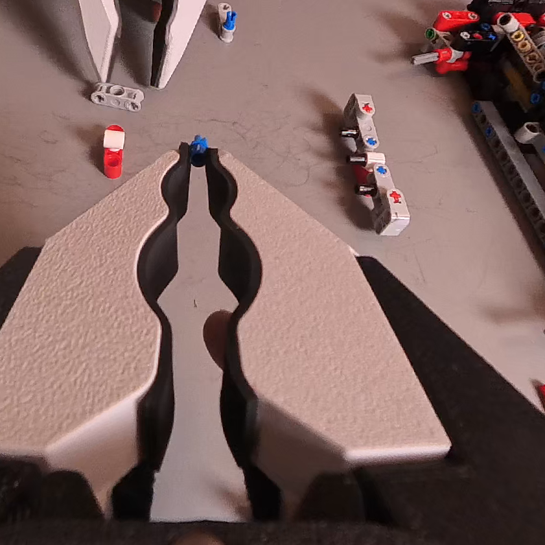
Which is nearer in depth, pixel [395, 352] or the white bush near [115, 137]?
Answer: Pixel [395, 352]
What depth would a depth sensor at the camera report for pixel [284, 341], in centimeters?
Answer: Approximately 8.1 cm
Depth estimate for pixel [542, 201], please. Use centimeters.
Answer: Approximately 25.3 cm
